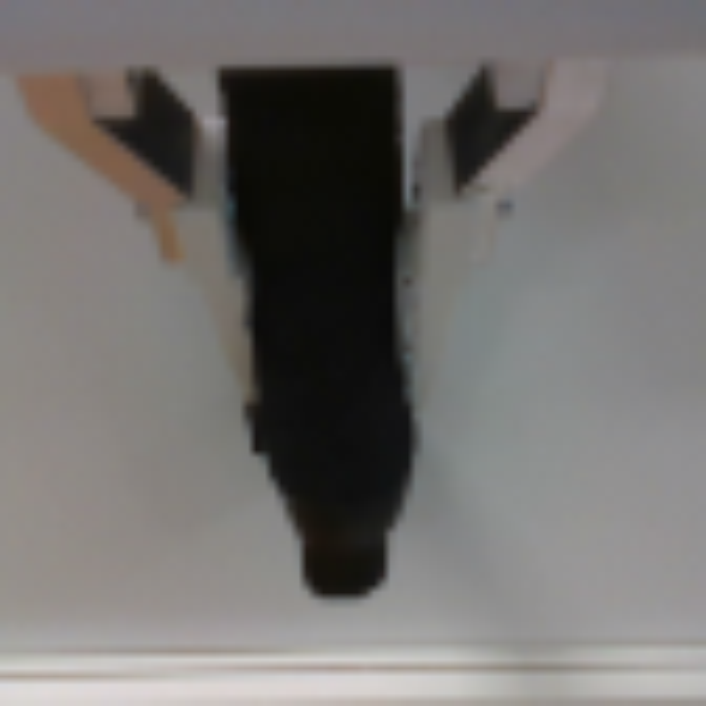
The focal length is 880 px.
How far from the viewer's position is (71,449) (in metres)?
0.39

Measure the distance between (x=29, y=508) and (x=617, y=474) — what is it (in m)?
0.26

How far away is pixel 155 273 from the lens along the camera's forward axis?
344 mm

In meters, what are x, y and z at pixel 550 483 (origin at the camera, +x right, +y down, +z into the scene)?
(0.083, 0.057, 0.391)

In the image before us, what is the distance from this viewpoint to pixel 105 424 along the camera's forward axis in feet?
1.24

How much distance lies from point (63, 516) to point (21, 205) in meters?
0.15

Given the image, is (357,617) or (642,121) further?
(357,617)

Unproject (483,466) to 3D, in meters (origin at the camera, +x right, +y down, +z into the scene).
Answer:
(0.053, 0.049, 0.387)

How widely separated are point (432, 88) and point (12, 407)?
0.22 m

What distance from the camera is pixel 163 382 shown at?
37.2cm

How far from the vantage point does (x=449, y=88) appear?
0.29 m

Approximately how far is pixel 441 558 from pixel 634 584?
9.2cm

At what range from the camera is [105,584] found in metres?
0.43

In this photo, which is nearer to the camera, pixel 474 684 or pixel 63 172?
pixel 63 172

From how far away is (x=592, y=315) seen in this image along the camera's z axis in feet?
1.14

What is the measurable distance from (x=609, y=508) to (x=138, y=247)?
232mm

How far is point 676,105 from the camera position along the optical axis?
30.7cm

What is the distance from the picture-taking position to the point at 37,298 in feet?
1.15

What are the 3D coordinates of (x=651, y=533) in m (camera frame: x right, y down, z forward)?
(0.131, 0.082, 0.404)

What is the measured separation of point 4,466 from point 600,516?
0.871 feet
